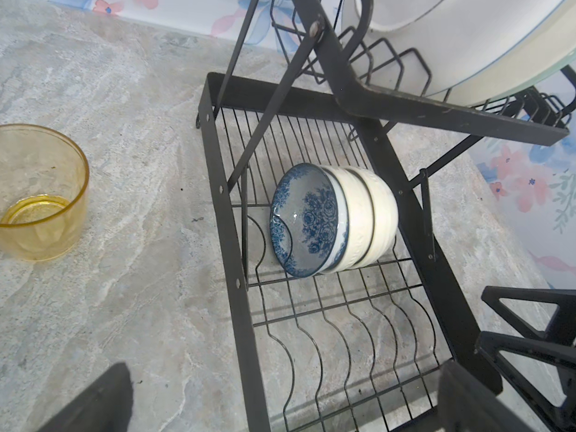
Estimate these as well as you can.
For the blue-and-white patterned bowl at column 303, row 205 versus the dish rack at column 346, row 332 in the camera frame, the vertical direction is up.
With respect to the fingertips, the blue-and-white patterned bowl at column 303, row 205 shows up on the right side of the frame.
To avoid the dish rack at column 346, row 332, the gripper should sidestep left.
